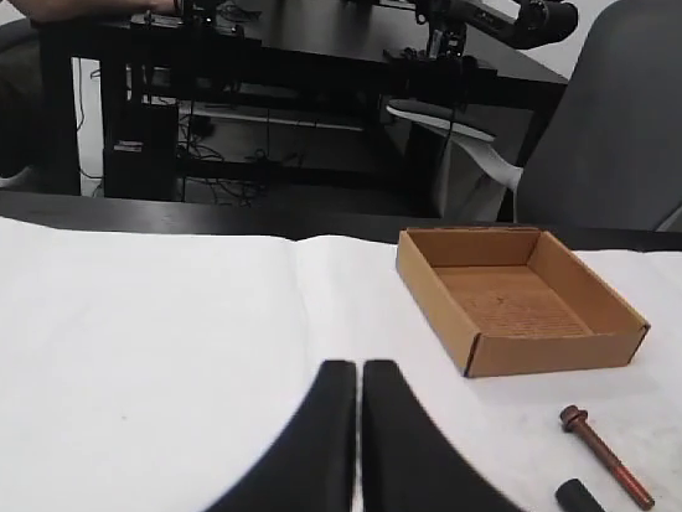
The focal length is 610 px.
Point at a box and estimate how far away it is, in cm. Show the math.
Pixel: (553, 345)
Edges: (416, 303), (623, 299)
Size in pixels = √((623 − 416)² + (303 − 299)²) = 207 px
Actual size ≈ 16.7 cm
Depth = focal length × actual size ÷ size in pixels = 610 × 16.7 ÷ 207 = 49.2 cm
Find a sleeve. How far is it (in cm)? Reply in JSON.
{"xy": [585, 511], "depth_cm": 33.9}
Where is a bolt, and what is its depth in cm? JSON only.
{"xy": [605, 456], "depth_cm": 38.7}
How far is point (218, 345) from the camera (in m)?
0.43
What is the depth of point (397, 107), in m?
1.30
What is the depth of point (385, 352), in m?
0.45
